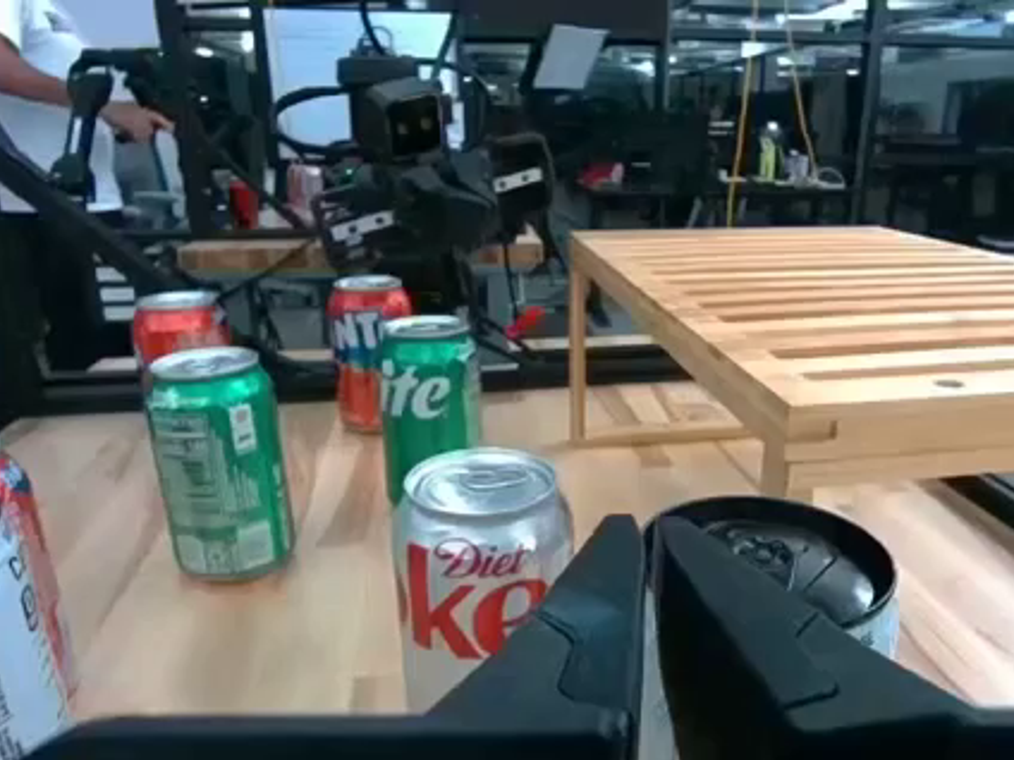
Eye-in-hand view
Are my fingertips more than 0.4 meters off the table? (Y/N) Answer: N
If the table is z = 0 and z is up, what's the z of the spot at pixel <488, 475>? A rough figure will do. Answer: It's 0.14 meters up.
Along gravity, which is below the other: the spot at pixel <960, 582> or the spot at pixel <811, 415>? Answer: The spot at pixel <960, 582> is lower.
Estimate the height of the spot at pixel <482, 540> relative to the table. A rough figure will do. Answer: Its height is 0.13 meters.
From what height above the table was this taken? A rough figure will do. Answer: It's 0.26 meters up.
